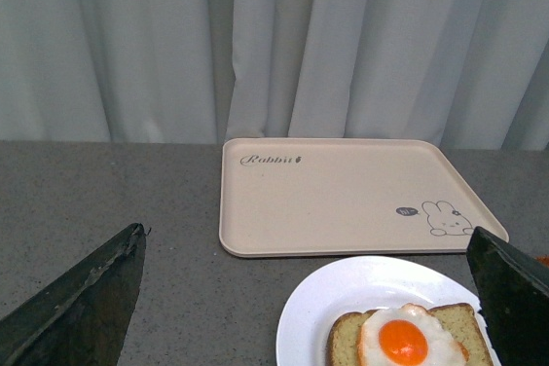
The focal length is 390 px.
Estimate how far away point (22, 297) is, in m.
0.395
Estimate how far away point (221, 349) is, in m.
0.359
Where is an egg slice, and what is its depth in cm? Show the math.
Location: (414, 355)
Edges: (357, 348), (464, 348)
Span in the image = 464 - 357 = 107 px
Real span ≈ 8.5 cm
Depth = focal length * real span / span in the image = 390 * 8.5 / 107 = 31.0 cm
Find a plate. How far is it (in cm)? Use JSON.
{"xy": [316, 325], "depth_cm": 36.8}
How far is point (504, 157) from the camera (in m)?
0.715
